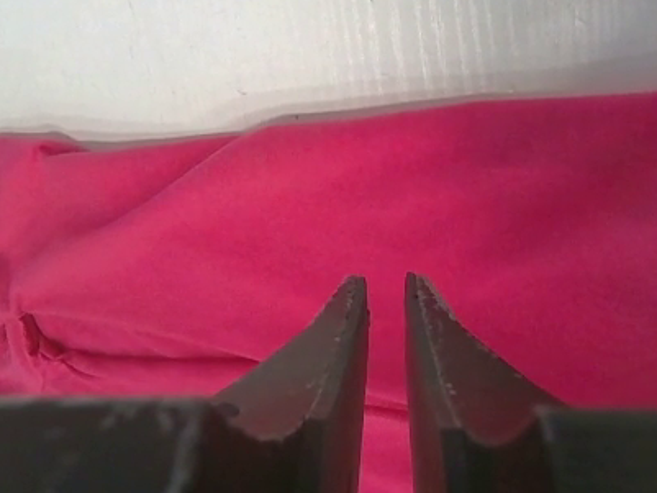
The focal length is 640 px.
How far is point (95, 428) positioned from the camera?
0.035 m

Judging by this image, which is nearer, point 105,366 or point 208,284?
point 208,284

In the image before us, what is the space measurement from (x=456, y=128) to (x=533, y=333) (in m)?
0.067

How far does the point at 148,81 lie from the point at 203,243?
6.7 cm

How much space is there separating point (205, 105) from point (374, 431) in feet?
0.461

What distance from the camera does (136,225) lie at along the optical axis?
0.277 meters

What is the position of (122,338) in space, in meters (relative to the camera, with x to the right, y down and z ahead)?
(-0.107, 0.048, 0.350)

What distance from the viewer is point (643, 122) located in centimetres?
14.7

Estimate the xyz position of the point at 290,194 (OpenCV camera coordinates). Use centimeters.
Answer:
(-1.3, -1.9, 22.7)

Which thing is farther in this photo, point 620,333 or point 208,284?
point 208,284

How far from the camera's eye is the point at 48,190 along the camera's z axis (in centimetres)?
31.5

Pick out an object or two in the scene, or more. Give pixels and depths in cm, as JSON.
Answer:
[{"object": "flat shirt", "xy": [587, 238], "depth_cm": 16.9}]

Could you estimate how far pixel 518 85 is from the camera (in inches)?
6.44

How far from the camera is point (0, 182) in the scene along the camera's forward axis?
1.090 ft

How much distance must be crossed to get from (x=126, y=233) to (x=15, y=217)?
3.80 inches

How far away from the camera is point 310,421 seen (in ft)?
0.232

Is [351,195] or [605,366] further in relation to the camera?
[351,195]

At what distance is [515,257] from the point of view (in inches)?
7.26
